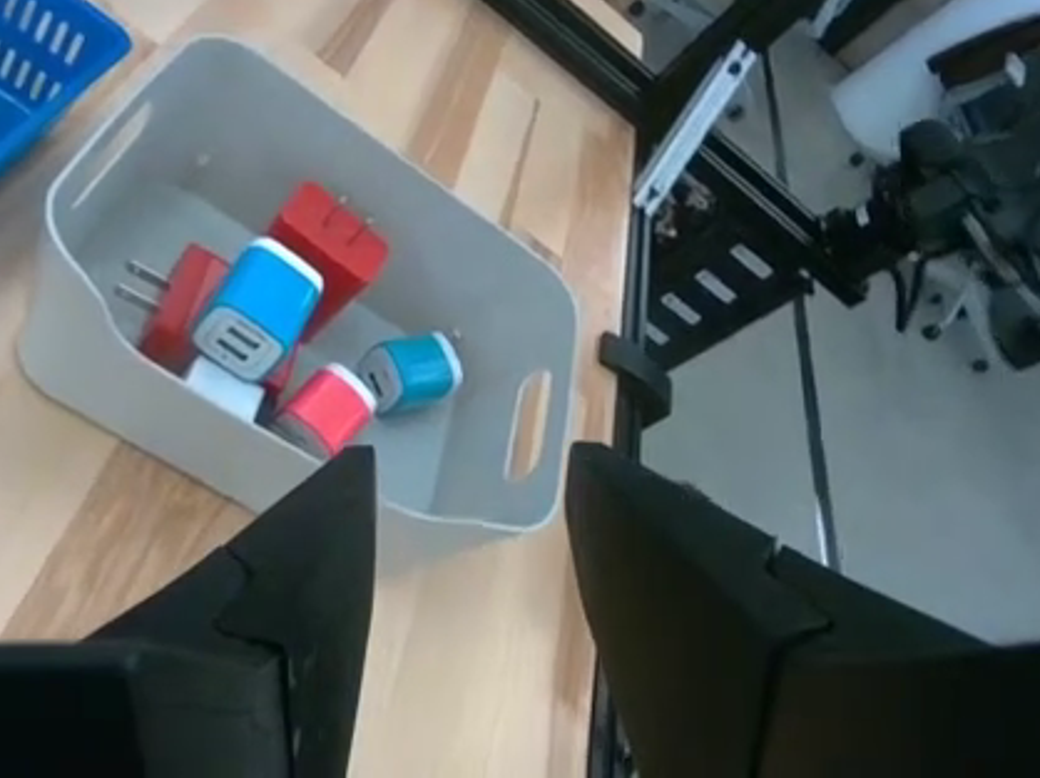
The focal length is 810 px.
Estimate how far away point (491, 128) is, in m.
0.562
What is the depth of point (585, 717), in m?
0.349
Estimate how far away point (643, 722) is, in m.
0.082
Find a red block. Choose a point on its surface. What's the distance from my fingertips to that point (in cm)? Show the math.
Where the fingertips would meet: pixel (484, 480), depth ≈ 11.0 cm
Red block: pixel (317, 227), depth ≈ 32.3 cm
Ahead = object depth − fingertip depth = 32.3 − 11.0 = 21.3 cm
Right of the fingertips ≈ -4.7 cm
Down from the fingertips ≈ -6.4 cm
Total distance = √(ahead² + right² + down²) = √(21.3² + (-4.7)² + (-6.4)²) = 22.7 cm
